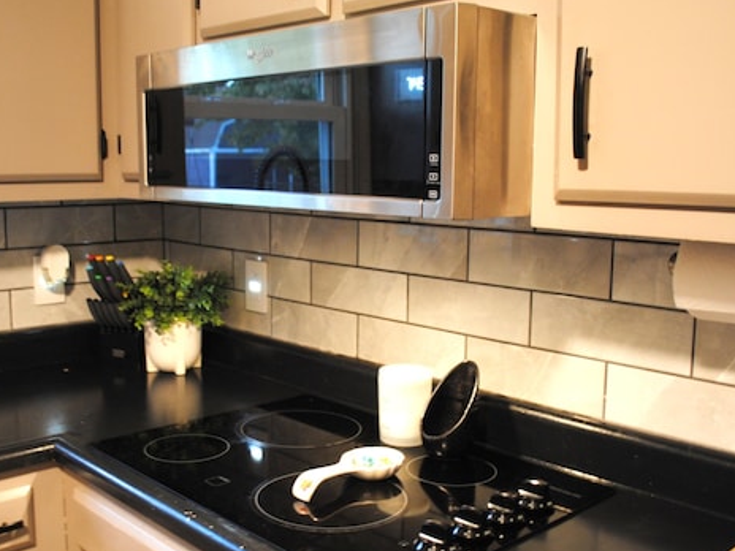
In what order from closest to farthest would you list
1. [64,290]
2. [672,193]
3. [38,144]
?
[672,193] < [38,144] < [64,290]

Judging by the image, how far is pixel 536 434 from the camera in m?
1.59

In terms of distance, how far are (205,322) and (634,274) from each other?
1.09 meters

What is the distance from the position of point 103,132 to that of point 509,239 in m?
0.98

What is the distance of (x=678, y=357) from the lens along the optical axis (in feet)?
4.64

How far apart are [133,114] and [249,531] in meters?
1.06

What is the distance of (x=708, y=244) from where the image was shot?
118 centimetres

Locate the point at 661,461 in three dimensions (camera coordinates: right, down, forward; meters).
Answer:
(0.47, 0.30, 1.42)

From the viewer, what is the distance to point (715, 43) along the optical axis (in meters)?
1.01

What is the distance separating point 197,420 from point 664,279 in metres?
0.96

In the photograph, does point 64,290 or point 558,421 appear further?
point 64,290

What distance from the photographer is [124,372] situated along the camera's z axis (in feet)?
7.16

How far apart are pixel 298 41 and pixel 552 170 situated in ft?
1.56

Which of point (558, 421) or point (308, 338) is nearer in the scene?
point (558, 421)

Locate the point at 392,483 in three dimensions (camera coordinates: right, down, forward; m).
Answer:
(0.04, 0.35, 1.47)

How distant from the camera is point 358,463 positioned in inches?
58.3

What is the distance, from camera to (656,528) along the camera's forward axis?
1321mm

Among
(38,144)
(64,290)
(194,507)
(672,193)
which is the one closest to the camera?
(672,193)

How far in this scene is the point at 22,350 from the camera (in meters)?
2.21

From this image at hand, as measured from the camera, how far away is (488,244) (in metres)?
1.67

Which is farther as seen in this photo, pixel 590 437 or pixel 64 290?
pixel 64 290

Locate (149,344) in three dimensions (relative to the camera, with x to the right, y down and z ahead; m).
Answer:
(-0.54, 0.17, 2.16)

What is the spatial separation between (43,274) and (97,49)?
0.62 metres
